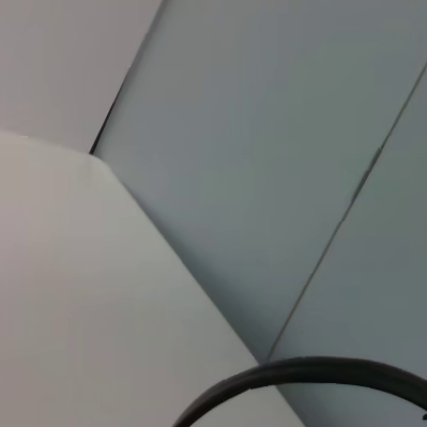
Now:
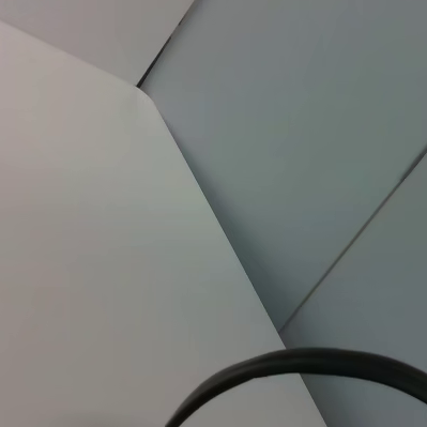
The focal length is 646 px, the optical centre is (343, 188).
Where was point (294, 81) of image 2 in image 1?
[240, 123]
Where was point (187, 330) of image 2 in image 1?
[167, 375]
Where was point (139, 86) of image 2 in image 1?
[92, 152]
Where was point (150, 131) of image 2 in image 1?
[108, 193]
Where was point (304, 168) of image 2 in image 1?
[261, 203]
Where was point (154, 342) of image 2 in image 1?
[135, 392]
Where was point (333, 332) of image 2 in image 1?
[313, 355]
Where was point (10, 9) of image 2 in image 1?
out of view
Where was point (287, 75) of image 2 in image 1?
[232, 118]
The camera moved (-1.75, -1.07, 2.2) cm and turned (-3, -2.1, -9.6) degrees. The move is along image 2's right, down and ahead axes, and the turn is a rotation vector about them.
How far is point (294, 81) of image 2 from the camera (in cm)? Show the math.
Match in image 1: (240, 123)
Lens distortion: small
Corrected for the turn = (240, 123) rotated by (3, 2.1, 9.6) degrees = (278, 75)
Parallax in x = 278 - 294 = -16 px
Pixels from centre = 278 - 343 = -65 px
Depth = (focal length × move right - pixels from centre × move ahead) / parallax = (646 × (-1.75) - (-65) × 2.2) / (-16) = (-1130.5 - (-143)) / (-16) = -987.5 / (-16) = 61.7 cm
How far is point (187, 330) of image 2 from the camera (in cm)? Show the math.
Match in image 1: (167, 375)
Lens distortion: small
Corrected for the turn = (167, 375) rotated by (3, 2.1, 9.6) degrees = (169, 308)
Parallax in y = 308 - 330 = -22 px
Pixels from centre = 308 - 188 = 120 px
Depth = (focal length × move down - pixels from centre × move ahead) / parallax = (646 × (-1.07) - 120 × 2.2) / (-22) = (-691.22 - 264) / (-22) = -955.22 / (-22) = 43.4 cm
